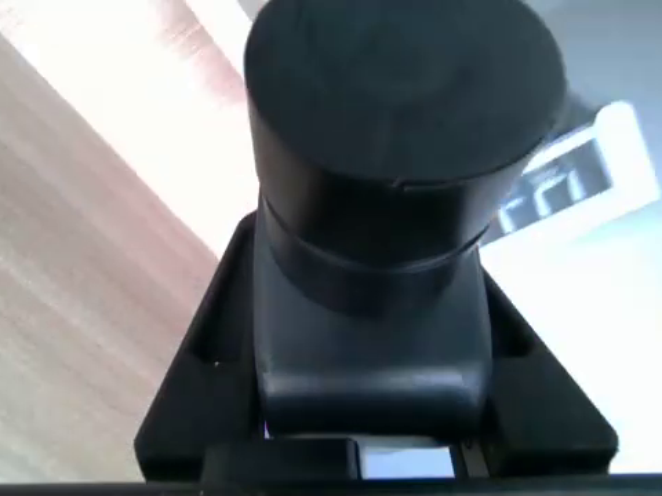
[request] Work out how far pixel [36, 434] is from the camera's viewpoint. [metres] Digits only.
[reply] 0.306
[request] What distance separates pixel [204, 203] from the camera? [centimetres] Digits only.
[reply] 51.7
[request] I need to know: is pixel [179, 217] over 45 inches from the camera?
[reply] no
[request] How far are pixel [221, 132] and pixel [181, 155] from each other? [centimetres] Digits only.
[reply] 5.6
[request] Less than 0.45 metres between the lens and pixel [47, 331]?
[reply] yes
